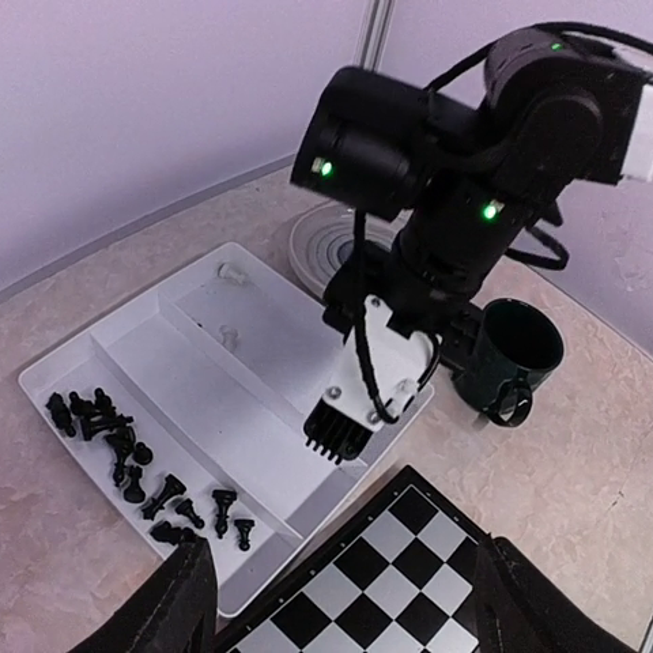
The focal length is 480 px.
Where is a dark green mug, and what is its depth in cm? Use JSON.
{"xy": [518, 343], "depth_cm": 46.5}
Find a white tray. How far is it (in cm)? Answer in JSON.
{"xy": [219, 414], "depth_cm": 40.4}
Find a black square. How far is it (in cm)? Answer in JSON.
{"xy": [301, 619], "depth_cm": 29.2}
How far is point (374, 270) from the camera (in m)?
0.29
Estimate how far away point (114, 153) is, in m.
0.49
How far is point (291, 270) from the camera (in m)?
0.54
